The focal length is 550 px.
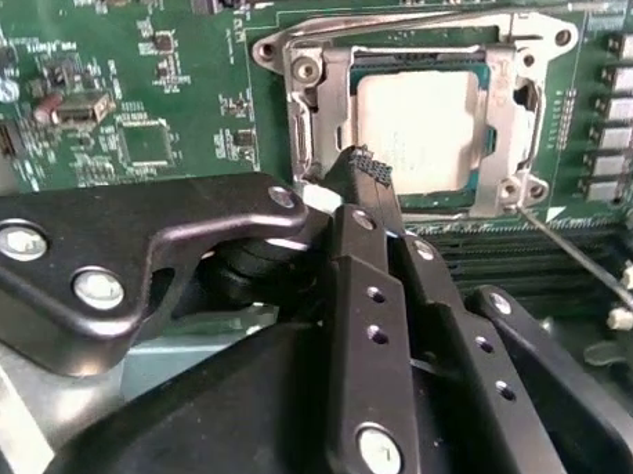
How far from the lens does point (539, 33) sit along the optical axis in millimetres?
169

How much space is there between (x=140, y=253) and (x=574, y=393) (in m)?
0.08

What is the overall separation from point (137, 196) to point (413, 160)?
0.11 meters

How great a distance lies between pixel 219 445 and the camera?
65 mm

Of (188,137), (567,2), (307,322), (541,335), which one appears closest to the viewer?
(307,322)

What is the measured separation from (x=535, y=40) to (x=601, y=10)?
0.075 ft

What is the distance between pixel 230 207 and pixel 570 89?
0.13 meters

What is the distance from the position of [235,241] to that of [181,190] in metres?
0.01

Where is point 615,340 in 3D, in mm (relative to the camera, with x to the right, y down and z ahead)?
(123, 43, 226)

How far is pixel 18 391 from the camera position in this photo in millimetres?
67

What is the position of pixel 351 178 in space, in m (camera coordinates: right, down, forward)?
(0.010, -0.016, 0.148)

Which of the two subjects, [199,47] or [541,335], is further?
[199,47]

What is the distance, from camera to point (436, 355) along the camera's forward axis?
99 millimetres

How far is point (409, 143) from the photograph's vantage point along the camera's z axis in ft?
0.59

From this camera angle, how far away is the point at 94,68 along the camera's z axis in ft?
0.57

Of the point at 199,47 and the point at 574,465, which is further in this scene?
the point at 199,47

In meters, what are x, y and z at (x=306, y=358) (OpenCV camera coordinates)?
(-0.002, 0.019, 0.085)

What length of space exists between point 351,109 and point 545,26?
0.07 metres

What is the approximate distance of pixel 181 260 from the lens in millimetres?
96

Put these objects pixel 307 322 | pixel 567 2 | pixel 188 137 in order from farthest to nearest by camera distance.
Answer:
pixel 188 137, pixel 567 2, pixel 307 322

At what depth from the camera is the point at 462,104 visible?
173 mm

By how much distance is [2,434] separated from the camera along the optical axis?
0.07m
